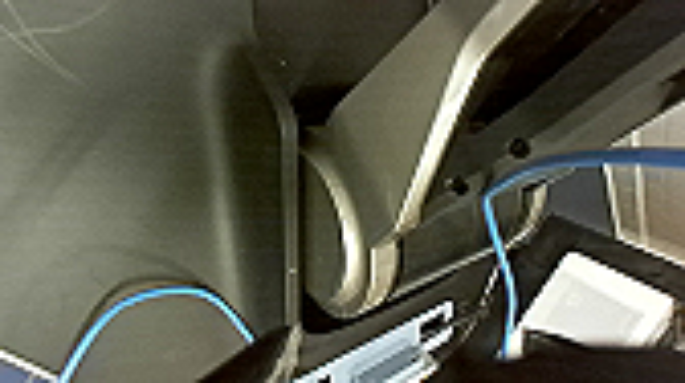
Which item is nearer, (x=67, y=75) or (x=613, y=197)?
(x=67, y=75)

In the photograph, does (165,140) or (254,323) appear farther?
(254,323)

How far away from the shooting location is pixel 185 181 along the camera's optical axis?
21.8 cm

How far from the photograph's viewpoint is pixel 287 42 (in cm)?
26.4

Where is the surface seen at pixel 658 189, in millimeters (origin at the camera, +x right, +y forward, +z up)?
(1387, 1567, 52)

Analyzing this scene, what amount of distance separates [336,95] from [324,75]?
1.9cm

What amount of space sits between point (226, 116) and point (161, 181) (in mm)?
53

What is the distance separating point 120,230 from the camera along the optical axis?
8.09 inches

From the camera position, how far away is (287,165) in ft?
0.685

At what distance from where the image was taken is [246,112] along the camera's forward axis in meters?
0.212

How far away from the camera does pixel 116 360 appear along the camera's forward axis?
22.1cm

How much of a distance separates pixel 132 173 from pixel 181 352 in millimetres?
125

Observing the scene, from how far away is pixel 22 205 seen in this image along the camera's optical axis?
0.179m

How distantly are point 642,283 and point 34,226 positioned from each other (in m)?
1.097

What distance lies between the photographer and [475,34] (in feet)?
0.429

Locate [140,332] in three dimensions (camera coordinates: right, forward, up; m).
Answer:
(-0.122, 0.225, -0.081)

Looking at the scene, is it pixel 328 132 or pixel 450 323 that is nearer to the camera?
pixel 328 132

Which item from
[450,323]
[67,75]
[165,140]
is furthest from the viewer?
[450,323]

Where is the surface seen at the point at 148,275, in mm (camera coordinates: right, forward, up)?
(-114, 220, -44)

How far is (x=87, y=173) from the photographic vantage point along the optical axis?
191mm

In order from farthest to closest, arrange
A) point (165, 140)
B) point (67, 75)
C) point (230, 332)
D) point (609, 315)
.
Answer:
point (609, 315) > point (230, 332) > point (165, 140) > point (67, 75)

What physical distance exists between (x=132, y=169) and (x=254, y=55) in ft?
0.310
